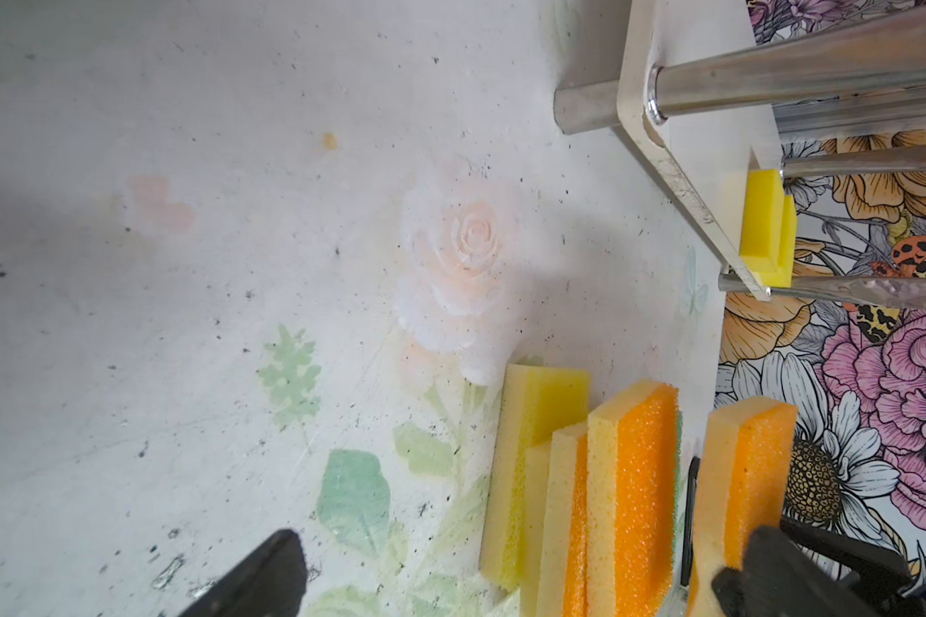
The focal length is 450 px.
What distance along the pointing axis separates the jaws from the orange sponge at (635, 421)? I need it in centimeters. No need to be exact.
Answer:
10cm.
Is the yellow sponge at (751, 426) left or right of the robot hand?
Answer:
Right.
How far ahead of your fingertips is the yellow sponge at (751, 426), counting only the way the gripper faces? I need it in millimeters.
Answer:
94mm.
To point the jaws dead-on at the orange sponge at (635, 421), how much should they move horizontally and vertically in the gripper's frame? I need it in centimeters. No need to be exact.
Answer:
Right by 5cm and down by 5cm.
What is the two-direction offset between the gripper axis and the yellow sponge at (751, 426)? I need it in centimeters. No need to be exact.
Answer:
Right by 10cm and down by 5cm.
